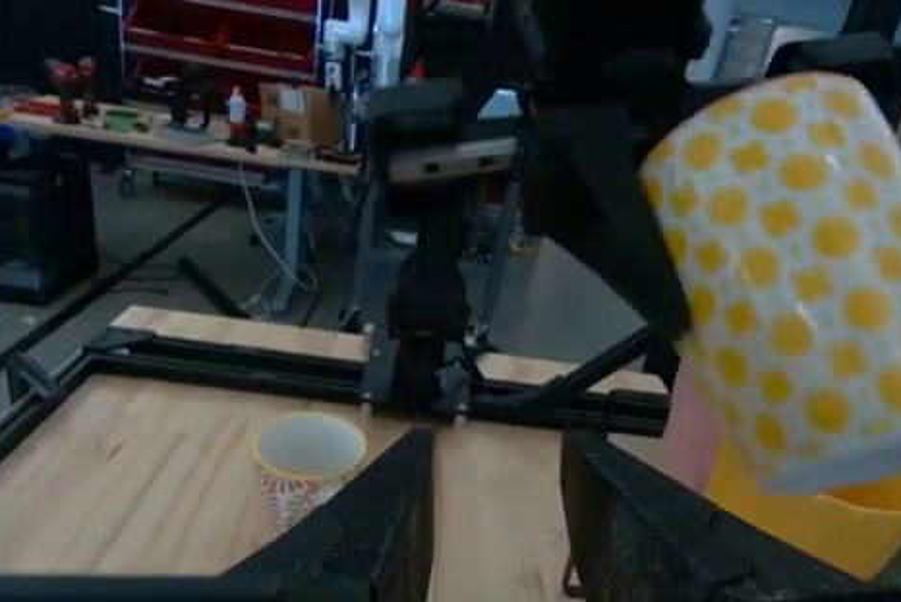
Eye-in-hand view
Operator: Along the approach direction, how far must the gripper still advance to reach the yellow dotted mug at pixel 840,339?
Robot: 6.1 cm
Operator: Find: distance between gripper tips and the yellow-rimmed white mug at pixel 306,446.
Robot: 40.3 cm
Operator: I need to point straight at the yellow dotted mug at pixel 840,339. How much left/right, how much up/down?
Robot: right by 9.3 cm; up by 0.3 cm
